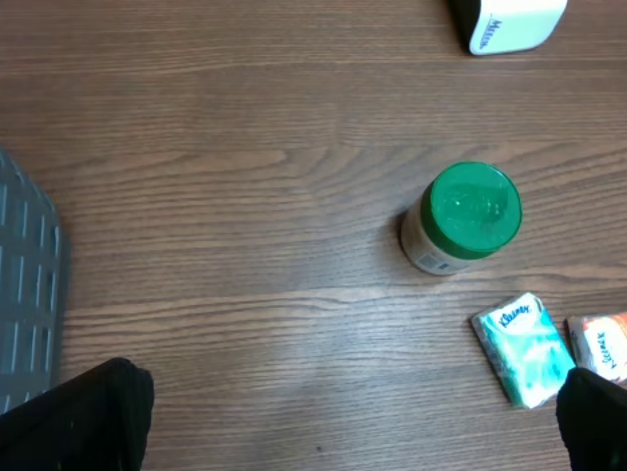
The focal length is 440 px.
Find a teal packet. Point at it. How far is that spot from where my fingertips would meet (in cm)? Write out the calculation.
Where the fingertips would meet: at (348, 385), depth: about 9.5 cm
Teal packet: at (526, 348), depth: about 32.5 cm
Ahead = object depth - fingertip depth = 32.5 - 9.5 = 23.0 cm
Right of the fingertips: about 13.1 cm
Down from the fingertips: about 5.4 cm
Distance = sqrt(ahead^2 + right^2 + down^2) = sqrt(23.0^2 + 13.1^2 + 5.4^2) = 27.0 cm
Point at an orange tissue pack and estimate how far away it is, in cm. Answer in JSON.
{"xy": [623, 343], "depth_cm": 33.4}
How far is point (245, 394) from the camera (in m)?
0.32
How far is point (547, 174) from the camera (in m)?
0.40
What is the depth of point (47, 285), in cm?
29.0
